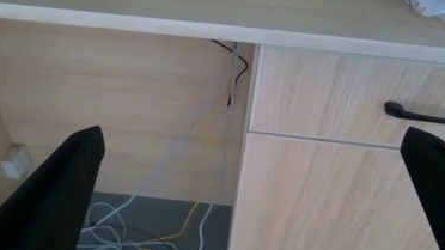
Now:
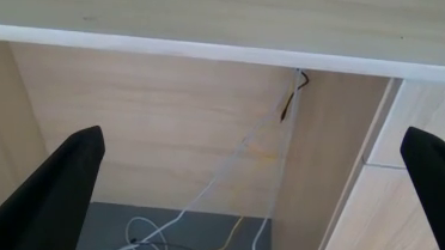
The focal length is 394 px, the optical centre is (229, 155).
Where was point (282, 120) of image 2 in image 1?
[229, 105]
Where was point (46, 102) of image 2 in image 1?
[3, 86]
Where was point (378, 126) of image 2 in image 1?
[251, 92]
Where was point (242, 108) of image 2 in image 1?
[190, 94]
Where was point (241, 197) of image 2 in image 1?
[198, 184]
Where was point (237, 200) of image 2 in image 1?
[195, 187]
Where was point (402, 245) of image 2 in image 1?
[305, 216]
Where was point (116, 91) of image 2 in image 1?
[69, 76]
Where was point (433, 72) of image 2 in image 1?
[284, 38]
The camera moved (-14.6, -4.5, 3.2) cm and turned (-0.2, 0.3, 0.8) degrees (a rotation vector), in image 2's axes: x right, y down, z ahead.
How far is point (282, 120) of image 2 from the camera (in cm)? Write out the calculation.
Match in image 1: (229, 105)
Lens distortion: small
Without the rotation = (229, 105) rotated by (0.2, -0.3, -0.8) degrees = (226, 104)
Parallax in x = 226 - 282 = -56 px
Pixels from centre = 226 - 229 = -3 px
Depth = (focal length * move right - pixels from centre * move ahead) / parallax = (394 * (-14.6) - (-3) * 3.2) / (-56) = (-5752.4 - (-9.6)) / (-56) = -5742.8 / (-56) = 102.5 cm
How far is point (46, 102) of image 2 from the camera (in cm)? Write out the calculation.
Match in image 1: (3, 86)
Lens distortion: small
Without the rotation = (3, 86) rotated by (0.2, -0.3, -0.8) degrees = (-1, 88)
Parallax in x = -1 - 46 = -47 px
Pixels from centre = -1 - 229 = -230 px
Depth = (focal length * move right - pixels from centre * move ahead) / parallax = (394 * (-14.6) - (-230) * 3.2) / (-47) = (-5752.4 - (-736)) / (-47) = -5016.4 / (-47) = 106.7 cm
